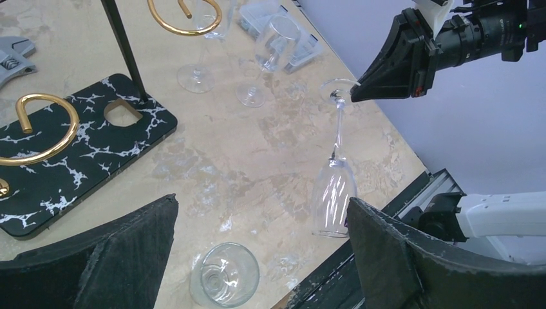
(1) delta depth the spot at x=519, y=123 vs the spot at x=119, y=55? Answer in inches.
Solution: 3.8 inches
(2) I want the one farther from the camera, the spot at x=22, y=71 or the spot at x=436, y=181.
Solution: The spot at x=436, y=181
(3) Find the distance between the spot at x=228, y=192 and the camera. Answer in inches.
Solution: 18.6 inches
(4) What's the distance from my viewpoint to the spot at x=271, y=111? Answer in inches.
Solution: 23.8 inches
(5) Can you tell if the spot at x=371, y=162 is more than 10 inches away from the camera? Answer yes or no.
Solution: Yes
